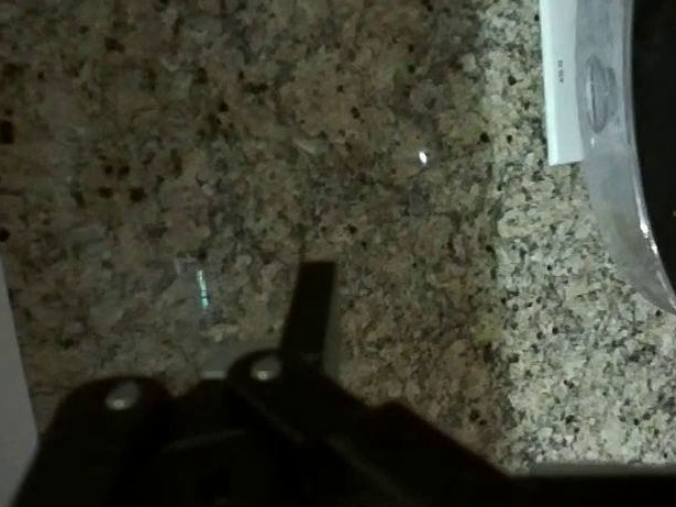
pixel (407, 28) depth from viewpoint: 44.2cm
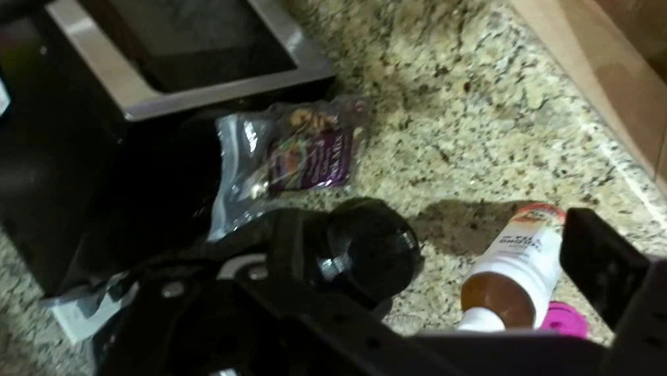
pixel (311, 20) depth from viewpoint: 59.4cm
